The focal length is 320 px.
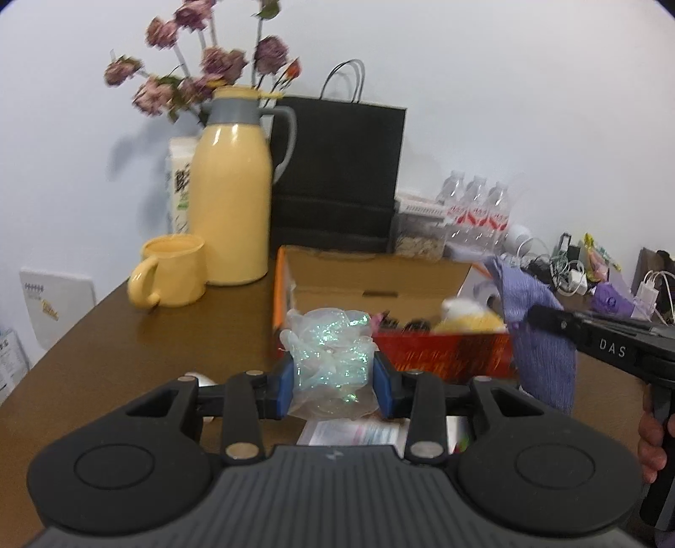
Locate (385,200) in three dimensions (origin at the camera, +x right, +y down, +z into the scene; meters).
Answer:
(0.095, -0.156, 0.589)

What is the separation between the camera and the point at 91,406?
0.208 m

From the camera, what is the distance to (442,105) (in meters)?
0.620

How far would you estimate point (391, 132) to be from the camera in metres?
0.539

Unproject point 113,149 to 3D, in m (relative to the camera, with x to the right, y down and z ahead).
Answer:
(-0.576, -0.341, 0.612)

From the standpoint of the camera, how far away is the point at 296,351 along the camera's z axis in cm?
14.1

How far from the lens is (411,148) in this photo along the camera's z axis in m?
0.662

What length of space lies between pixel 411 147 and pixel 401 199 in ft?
0.609

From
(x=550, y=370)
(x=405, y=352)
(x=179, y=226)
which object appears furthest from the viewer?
(x=179, y=226)

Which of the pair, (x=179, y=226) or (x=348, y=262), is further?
(x=179, y=226)

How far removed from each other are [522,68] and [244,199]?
0.764 meters

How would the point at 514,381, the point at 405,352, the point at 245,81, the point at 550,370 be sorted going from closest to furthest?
the point at 550,370 → the point at 405,352 → the point at 514,381 → the point at 245,81

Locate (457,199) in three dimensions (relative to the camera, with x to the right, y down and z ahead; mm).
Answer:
(284, -193, 683)

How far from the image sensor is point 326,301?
0.470 m

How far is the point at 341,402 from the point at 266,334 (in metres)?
0.256

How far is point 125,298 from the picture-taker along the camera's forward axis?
39.5 cm

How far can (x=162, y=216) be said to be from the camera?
69.1 centimetres

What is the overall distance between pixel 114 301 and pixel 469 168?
778 millimetres

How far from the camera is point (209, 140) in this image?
41.1cm

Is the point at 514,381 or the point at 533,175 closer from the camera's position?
the point at 514,381

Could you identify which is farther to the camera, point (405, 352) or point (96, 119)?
point (96, 119)

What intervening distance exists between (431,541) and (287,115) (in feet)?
1.696

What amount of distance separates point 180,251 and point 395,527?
0.487 metres
